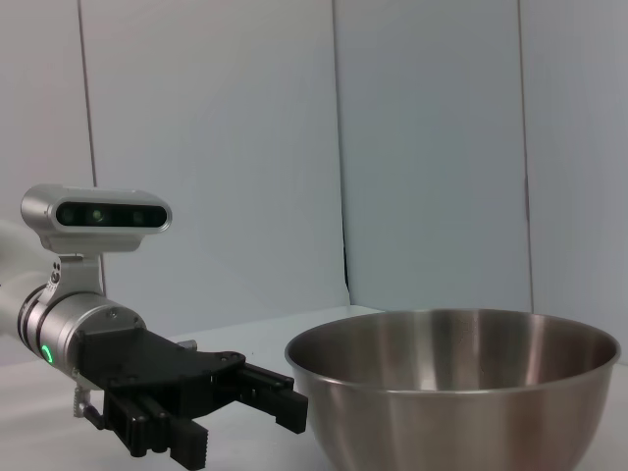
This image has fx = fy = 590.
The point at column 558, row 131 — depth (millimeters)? About 663 mm
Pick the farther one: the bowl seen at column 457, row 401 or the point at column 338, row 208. The point at column 338, row 208
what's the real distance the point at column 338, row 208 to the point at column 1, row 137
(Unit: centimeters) About 52.8 cm
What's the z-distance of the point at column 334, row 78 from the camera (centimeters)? About 103.3 cm
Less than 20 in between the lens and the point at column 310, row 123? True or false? False
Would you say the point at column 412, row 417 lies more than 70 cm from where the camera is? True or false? False
